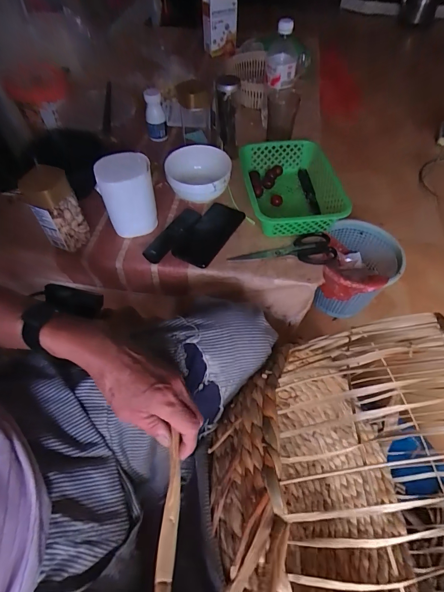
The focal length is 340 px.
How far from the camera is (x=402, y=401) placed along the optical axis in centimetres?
70.9

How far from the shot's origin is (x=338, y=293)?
887 millimetres

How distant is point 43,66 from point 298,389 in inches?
38.40

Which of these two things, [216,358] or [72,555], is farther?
[216,358]

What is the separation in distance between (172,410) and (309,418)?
0.502 meters

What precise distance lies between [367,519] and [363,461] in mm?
111

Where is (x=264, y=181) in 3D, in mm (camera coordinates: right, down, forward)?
(95, -254, 746)

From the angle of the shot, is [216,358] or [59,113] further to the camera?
[59,113]

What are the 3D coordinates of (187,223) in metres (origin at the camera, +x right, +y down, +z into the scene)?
(-0.069, -0.147, 0.679)

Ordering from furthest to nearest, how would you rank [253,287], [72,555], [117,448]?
[253,287], [117,448], [72,555]

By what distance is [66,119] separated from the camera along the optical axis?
0.785 metres

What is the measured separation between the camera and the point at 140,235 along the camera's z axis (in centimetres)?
65.4

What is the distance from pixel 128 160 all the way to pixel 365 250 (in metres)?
0.735

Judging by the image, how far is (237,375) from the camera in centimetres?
46.6

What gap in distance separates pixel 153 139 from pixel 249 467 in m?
0.766

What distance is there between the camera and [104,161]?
0.578 meters

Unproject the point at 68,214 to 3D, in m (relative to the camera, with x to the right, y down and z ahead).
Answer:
(-0.270, -0.144, 0.592)

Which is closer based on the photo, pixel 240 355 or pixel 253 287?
pixel 240 355

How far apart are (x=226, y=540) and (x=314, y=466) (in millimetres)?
439

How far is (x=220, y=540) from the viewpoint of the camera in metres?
0.392

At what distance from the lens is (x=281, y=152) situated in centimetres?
74.4

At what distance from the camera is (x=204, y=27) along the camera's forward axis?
114.8 centimetres

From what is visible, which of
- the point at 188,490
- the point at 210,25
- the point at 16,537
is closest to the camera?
the point at 16,537
